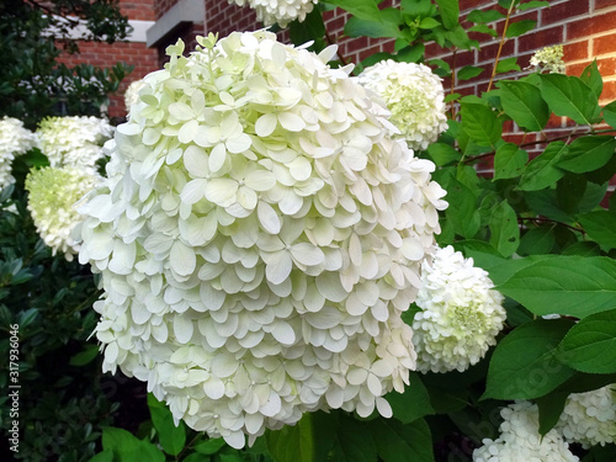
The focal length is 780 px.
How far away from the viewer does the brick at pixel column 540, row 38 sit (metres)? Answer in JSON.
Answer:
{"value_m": 2.85}
